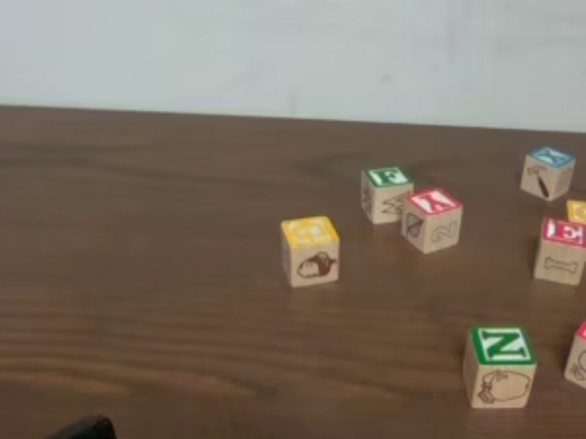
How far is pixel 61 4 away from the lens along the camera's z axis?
59.4 centimetres

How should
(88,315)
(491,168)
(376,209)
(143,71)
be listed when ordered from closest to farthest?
(88,315) → (376,209) → (491,168) → (143,71)

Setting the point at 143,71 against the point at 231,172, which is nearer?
the point at 231,172

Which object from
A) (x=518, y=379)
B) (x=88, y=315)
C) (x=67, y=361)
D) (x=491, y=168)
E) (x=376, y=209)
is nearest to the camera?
(x=518, y=379)

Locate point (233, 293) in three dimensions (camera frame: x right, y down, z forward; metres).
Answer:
(-0.034, 0.045, 0.392)

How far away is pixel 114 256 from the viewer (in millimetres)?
429

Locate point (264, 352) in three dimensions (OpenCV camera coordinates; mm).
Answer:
(-14, 71, 348)

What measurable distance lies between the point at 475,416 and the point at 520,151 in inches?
12.69

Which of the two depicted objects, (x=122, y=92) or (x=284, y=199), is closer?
(x=284, y=199)

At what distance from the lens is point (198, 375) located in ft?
1.10

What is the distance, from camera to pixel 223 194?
1.629 feet

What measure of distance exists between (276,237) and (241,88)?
0.721 ft

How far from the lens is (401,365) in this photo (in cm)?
33.3

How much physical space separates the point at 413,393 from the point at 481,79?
36.3 cm

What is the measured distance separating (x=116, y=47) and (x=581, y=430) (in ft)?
1.66

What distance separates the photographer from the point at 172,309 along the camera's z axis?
38.2cm

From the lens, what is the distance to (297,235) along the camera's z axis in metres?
0.39

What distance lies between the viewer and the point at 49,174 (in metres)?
0.53

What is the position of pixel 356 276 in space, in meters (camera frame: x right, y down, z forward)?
(0.041, 0.036, 0.402)

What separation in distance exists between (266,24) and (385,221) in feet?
0.77

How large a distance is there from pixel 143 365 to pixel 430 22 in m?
0.39

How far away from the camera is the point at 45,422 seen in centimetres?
31.5
